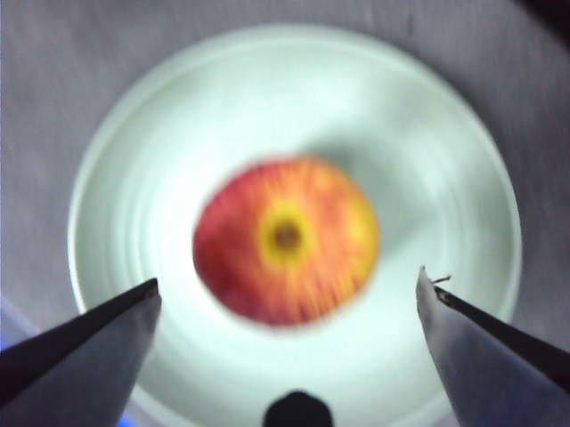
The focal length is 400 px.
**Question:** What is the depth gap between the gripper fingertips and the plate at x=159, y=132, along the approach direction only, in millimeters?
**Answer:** Something like 82 mm.

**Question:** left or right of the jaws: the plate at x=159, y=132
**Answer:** Confirmed: left.

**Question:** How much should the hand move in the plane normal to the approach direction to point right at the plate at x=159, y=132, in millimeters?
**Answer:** You'd move 64 mm left and 38 mm up.

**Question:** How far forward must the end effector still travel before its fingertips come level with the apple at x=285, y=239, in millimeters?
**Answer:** Around 8 mm forward.

